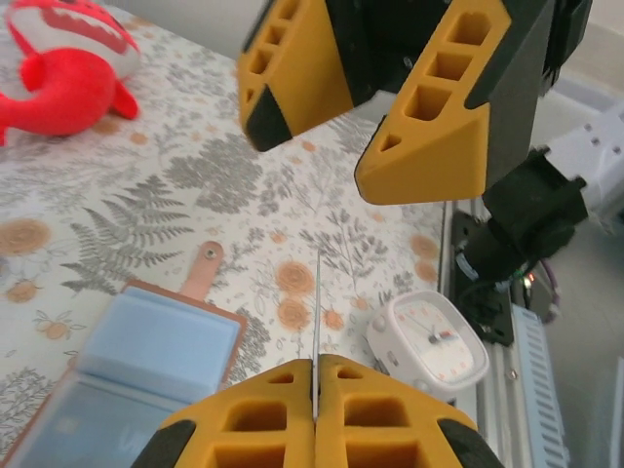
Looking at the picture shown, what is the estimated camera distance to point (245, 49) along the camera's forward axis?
0.510 feet

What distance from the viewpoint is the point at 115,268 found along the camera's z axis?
1.063 ft

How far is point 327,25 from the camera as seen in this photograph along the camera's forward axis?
152mm

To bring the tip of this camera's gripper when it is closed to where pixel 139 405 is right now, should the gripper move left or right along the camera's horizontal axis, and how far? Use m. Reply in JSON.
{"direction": "left", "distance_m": 0.112}

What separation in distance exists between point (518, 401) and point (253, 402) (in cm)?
37.1

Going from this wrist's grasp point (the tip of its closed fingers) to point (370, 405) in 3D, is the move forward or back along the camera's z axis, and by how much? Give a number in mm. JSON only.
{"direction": "back", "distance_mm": 22}

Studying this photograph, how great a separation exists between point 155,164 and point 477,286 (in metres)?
0.382

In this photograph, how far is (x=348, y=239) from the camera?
0.435 m

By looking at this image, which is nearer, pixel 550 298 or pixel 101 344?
pixel 101 344

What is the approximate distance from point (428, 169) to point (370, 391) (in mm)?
66

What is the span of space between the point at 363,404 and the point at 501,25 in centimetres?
10.0

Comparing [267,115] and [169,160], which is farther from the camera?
[169,160]

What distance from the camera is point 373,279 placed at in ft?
1.328

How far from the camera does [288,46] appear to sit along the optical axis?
142 millimetres

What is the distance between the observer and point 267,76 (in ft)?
0.468

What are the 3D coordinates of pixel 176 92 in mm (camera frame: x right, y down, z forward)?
(-185, -200, 538)

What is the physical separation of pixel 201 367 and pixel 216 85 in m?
0.450

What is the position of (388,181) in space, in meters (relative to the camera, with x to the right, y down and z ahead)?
(0.024, -0.016, 0.114)

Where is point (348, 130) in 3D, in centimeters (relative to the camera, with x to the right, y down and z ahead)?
(6.5, -16.6, 61.1)

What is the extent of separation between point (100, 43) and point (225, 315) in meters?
0.336

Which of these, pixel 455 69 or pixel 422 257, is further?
pixel 422 257

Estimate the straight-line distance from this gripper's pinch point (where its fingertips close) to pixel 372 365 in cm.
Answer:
25.8

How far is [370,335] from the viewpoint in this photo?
0.329 m

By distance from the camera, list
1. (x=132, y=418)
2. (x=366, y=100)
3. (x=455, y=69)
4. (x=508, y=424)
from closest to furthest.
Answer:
(x=455, y=69), (x=366, y=100), (x=132, y=418), (x=508, y=424)

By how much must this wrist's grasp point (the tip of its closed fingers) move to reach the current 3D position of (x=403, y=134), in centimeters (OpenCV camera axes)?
(2.5, -6.3, 1.4)

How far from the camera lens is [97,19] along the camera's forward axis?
430 millimetres

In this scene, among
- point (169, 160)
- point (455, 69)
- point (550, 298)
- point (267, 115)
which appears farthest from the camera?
point (550, 298)
